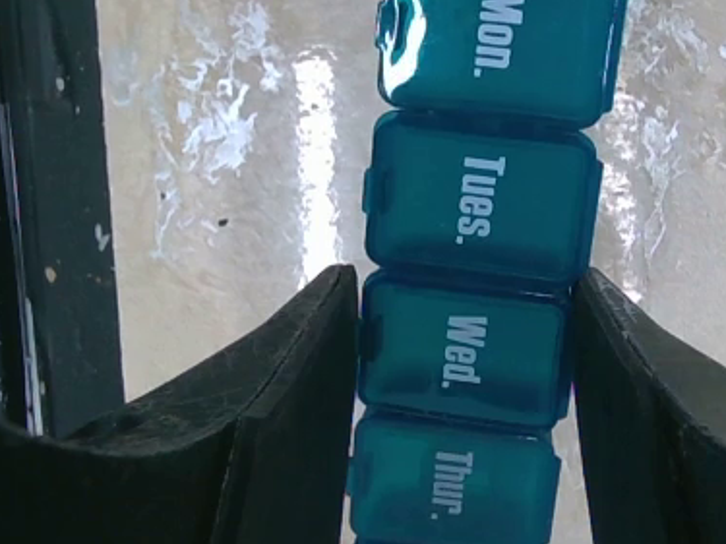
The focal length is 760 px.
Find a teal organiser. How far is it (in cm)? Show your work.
Location: (490, 33)
Edge pixels: (377, 19), (620, 46)
Apparent size = sqrt((620 - 377)^2 + (46 - 19)^2) = 244 px
Real size ≈ 4.0 cm
Depth = focal length * real size / apparent size = 760 * 4.0 / 244 = 12.5 cm
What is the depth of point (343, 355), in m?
0.123
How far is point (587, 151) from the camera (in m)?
0.127
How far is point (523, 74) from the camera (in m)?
0.123
